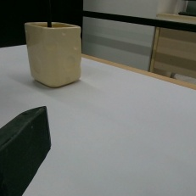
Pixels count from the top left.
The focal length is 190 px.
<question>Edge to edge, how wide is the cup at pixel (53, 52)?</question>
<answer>From the image, the width of the cup at pixel (53, 52) is estimated at 9.7 cm.</answer>
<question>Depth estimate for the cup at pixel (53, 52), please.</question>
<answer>From where the picture was taken, the cup at pixel (53, 52) is about 31.7 cm away.</answer>
